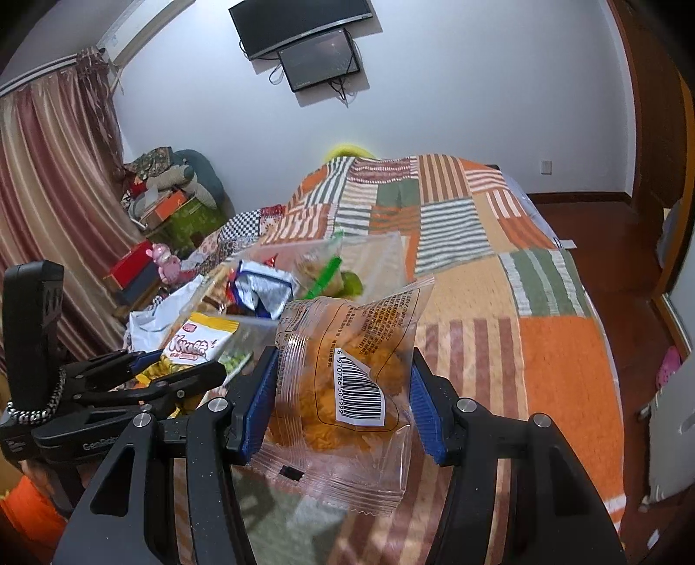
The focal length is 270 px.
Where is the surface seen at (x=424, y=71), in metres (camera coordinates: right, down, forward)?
(0.445, -1.146, 1.021)

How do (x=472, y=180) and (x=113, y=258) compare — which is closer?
(x=472, y=180)

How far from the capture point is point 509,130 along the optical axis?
43.95 inches

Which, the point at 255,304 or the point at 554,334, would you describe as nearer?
the point at 554,334

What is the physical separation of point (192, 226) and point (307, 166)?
0.821 metres

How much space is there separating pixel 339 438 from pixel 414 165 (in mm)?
750

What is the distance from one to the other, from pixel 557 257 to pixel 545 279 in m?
0.051

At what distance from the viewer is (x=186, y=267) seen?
1.080 metres

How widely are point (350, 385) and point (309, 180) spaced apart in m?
0.874

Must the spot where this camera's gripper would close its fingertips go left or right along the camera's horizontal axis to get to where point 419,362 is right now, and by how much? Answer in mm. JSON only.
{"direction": "right", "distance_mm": 29}

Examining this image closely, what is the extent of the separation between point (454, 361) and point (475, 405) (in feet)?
0.523

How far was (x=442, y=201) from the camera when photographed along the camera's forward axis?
0.552 m

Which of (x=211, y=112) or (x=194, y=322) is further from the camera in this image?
(x=211, y=112)

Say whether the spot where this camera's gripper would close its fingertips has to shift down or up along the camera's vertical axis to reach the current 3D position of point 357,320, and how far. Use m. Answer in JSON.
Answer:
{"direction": "up", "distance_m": 0.025}

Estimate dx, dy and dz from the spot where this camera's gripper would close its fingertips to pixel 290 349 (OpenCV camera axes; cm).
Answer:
(-2.0, -1.3, -2.8)

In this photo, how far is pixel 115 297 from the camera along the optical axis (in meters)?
0.955

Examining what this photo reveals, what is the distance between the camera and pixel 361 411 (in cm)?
8.2

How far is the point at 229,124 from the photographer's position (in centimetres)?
138.6

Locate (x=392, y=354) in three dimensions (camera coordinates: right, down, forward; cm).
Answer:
(1.9, 2.3, 9.3)

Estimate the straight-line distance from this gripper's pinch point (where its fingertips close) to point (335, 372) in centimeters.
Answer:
4.4

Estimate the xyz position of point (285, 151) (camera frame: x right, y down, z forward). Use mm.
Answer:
(-337, -847, 1486)

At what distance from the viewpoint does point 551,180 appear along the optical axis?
1227mm

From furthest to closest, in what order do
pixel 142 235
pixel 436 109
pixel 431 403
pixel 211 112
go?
pixel 142 235 → pixel 211 112 → pixel 436 109 → pixel 431 403

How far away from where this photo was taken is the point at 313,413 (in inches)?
3.50

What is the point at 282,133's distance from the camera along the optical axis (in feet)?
4.612

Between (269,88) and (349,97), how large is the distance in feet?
1.574

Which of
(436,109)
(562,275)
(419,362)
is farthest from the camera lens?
(436,109)
